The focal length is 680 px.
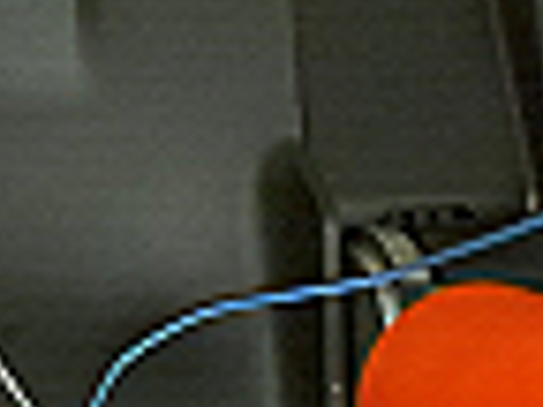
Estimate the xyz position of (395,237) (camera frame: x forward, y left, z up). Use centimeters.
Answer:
(36.9, -6.7, -1.8)

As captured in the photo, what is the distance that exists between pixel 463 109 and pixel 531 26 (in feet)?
0.262

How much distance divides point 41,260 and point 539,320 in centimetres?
28.8

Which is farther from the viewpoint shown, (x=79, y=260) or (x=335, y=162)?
(x=335, y=162)

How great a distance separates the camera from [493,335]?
187 millimetres

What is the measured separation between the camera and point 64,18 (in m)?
0.413

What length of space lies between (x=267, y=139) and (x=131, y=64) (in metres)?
0.096

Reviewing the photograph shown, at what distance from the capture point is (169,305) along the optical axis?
1.309 feet

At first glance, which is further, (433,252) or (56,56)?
(56,56)

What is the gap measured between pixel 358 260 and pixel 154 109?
0.157 m

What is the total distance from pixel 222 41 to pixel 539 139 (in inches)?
9.64

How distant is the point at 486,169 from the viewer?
1.665 feet

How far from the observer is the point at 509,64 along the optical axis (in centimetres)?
52.8

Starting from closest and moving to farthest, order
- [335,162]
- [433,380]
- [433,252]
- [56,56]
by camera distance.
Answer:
[433,380] → [433,252] → [56,56] → [335,162]

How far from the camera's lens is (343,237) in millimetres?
387

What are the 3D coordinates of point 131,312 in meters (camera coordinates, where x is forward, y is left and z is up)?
(0.393, 0.080, -0.063)

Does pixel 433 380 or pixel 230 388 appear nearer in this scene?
pixel 433 380

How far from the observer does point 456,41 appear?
52.5 cm

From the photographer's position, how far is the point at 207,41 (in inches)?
17.12

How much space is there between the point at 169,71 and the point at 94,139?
6.4 centimetres

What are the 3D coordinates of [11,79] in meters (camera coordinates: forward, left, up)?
(0.402, 0.154, 0.074)

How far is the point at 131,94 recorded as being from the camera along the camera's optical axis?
1.372 feet

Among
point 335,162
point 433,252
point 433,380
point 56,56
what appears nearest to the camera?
point 433,380
